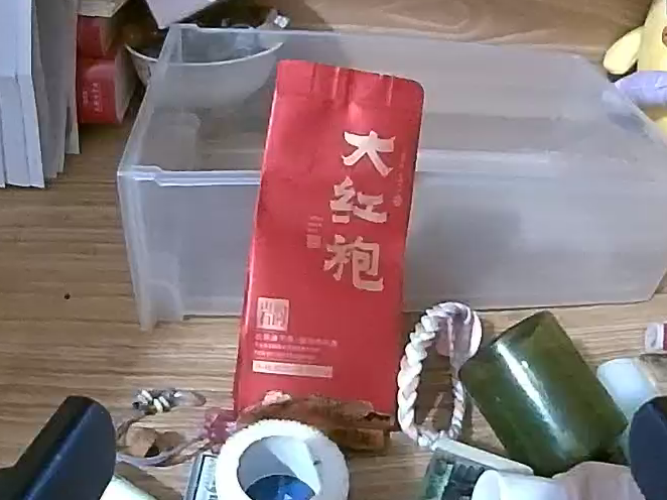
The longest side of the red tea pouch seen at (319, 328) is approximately 11.5 cm.
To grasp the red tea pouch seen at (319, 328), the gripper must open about 5.3 cm.
